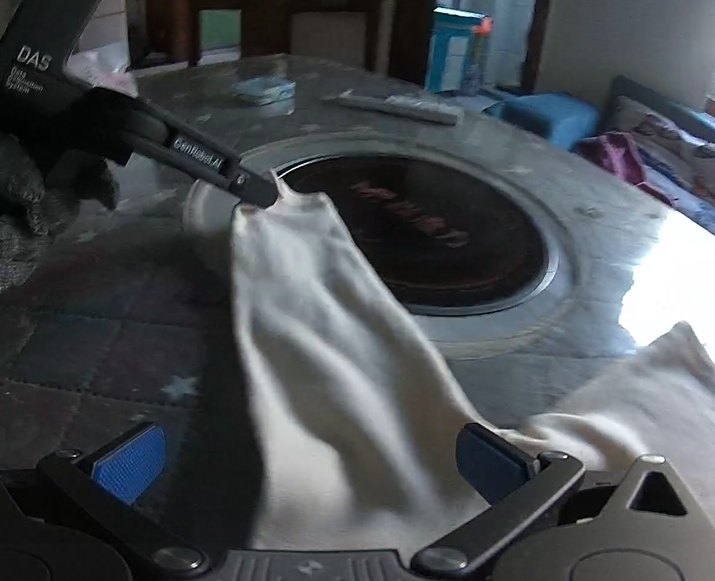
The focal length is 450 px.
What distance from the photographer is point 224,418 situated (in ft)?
0.623

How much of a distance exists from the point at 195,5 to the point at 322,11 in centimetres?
107.0

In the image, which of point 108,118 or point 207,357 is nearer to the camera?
point 108,118

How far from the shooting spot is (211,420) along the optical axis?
0.188 m

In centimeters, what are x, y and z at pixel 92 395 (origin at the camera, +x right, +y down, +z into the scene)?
(-12.8, 5.0, 18.7)

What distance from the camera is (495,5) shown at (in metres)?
3.333

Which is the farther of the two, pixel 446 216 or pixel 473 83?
pixel 473 83

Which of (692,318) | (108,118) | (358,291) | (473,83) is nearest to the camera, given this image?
(108,118)

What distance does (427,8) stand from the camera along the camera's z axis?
219.0cm

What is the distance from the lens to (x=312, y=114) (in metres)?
0.524

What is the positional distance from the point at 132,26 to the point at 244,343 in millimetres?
4756

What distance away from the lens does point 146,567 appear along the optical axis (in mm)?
51

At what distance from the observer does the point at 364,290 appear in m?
0.244

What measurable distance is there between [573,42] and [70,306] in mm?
2113

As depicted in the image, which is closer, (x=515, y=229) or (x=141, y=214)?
(x=141, y=214)

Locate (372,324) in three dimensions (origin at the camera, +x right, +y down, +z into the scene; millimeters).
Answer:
(8, 17, 230)

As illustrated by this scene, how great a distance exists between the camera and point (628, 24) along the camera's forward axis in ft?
4.605

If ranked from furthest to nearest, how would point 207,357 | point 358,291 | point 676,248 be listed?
point 676,248 > point 358,291 > point 207,357

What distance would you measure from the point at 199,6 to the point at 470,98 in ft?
6.997

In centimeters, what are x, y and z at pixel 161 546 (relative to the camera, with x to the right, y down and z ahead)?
(-2.9, 3.9, 5.6)

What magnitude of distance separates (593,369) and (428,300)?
110 millimetres

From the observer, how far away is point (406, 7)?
7.009ft

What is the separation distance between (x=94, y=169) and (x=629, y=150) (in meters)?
1.579
